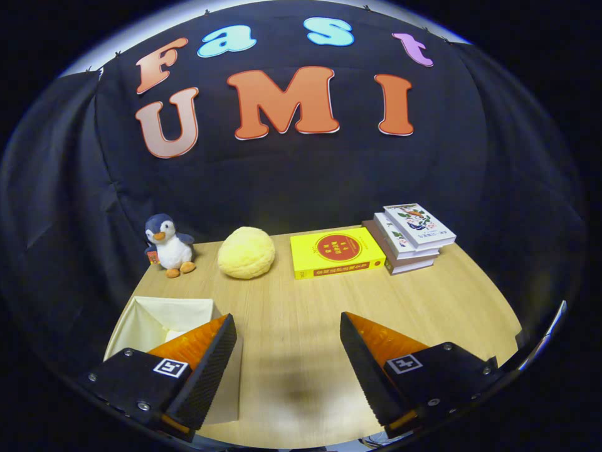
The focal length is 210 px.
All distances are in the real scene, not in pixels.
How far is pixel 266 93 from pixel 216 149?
0.304 m

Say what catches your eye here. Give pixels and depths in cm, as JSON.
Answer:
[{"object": "yellow round cushion", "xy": [246, 252], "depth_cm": 53.9}, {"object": "storage box", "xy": [163, 320], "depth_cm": 33.1}, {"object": "yellow book", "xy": [335, 252], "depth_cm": 61.6}, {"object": "plush penguin", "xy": [169, 245], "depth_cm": 56.6}, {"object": "counter", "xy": [442, 301], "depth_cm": 43.1}]

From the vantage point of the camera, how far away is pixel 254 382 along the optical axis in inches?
11.39

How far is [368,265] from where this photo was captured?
22.81 inches

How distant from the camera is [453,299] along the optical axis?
427 mm

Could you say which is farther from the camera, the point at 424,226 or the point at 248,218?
the point at 248,218

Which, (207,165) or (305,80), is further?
(207,165)

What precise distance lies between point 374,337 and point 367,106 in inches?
31.22

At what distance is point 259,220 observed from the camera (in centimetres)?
85.6

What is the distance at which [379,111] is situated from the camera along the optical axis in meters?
0.614

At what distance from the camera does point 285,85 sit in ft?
1.778

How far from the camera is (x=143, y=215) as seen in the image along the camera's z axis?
2.625ft

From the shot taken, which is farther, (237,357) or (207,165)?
(207,165)

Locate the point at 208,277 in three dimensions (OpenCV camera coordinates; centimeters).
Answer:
(-29.3, 18.9, 59.0)

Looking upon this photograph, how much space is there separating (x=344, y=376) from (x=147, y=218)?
1073 millimetres

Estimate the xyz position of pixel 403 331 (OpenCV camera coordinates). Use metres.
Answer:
(0.246, 0.277, 0.377)

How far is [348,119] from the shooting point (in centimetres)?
63.7

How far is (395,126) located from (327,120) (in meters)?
0.274
